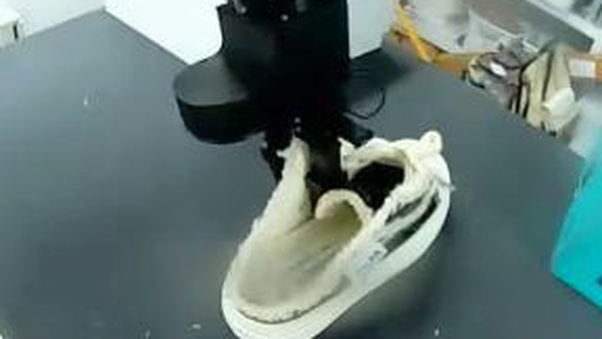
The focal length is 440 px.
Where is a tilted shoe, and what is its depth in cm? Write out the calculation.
Pixel: (320, 256)
Endpoints: (284, 165), (377, 289)
Size in pixels = √((377 - 284)² + (289 - 165)²) = 155 px
Physical size ≈ 11.7 cm
Distance = focal length × physical size / size in pixels = 440 × 11.7 / 155 = 33.2 cm
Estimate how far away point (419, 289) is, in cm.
37.9
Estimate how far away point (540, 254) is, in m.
0.447
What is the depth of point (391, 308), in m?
0.358
